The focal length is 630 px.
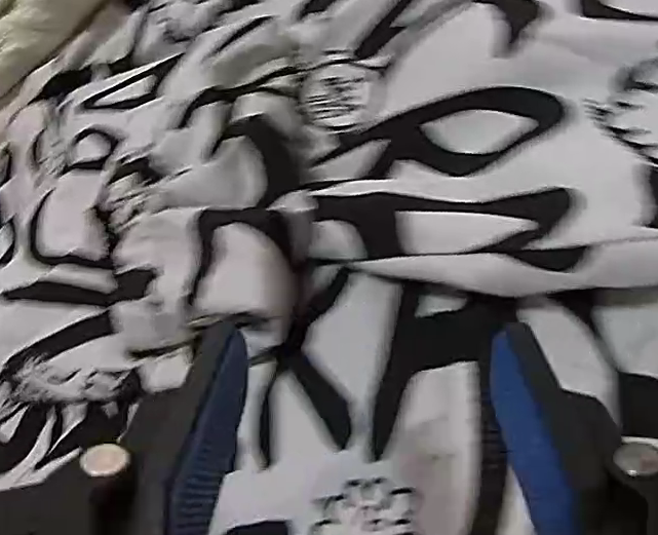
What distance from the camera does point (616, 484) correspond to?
0.07 m

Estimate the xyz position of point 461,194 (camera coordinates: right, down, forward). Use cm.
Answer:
(4.5, -2.4, 21.0)

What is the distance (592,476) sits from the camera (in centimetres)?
7.6

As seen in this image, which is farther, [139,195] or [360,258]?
[139,195]

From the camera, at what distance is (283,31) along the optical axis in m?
0.34

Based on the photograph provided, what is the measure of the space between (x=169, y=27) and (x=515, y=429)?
1.231ft

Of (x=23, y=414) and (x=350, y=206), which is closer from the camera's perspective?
(x=350, y=206)

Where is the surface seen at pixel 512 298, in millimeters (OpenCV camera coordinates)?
(59, 11, 196)

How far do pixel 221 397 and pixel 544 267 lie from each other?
10.9 cm

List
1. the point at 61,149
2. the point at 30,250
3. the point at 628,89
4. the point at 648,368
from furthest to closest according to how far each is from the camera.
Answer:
the point at 61,149
the point at 30,250
the point at 628,89
the point at 648,368

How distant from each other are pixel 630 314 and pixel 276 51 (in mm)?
231

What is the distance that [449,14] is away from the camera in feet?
0.86

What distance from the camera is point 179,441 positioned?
9.0cm

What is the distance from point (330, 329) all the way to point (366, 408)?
3.5 cm

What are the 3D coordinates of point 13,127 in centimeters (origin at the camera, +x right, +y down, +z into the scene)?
(-23.8, -9.7, 42.1)

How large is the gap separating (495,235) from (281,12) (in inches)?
9.38

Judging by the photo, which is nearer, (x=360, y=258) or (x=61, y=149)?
(x=360, y=258)

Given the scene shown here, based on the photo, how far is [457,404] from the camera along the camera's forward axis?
0.610 feet

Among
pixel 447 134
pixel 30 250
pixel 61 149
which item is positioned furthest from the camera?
pixel 61 149

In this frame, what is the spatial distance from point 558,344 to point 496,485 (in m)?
0.05

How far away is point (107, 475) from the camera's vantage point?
0.260 ft

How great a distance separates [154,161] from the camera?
0.28 metres

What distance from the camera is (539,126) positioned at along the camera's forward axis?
209mm
